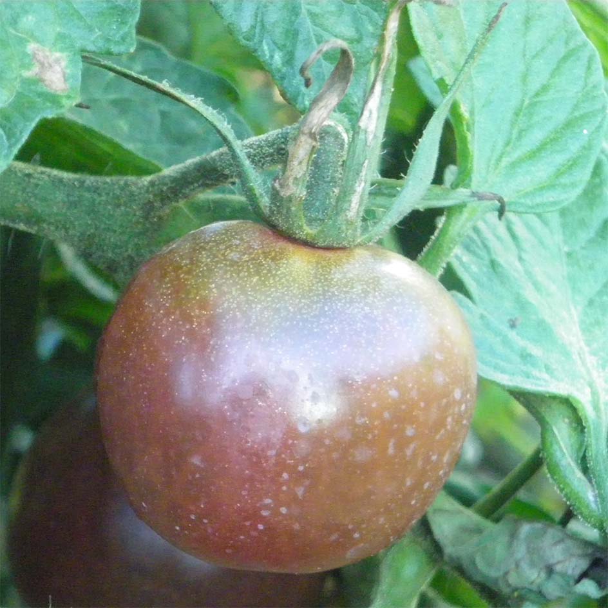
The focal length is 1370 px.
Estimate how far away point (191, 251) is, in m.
0.22
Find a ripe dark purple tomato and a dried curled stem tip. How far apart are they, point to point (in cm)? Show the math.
Ripe dark purple tomato: at (283, 396), depth: about 20.6 cm
Dried curled stem tip: at (316, 116), depth: about 21.1 cm
Offset in the image plane: about 4.3 cm
Depth offset = 21.1 - 20.6 = 0.5 cm
Total distance = sqrt(offset in the image plane^2 + depth offset^2) = sqrt(4.3^2 + 0.5^2) = 4.3 cm
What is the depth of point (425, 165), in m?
0.22
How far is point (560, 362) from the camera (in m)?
0.27
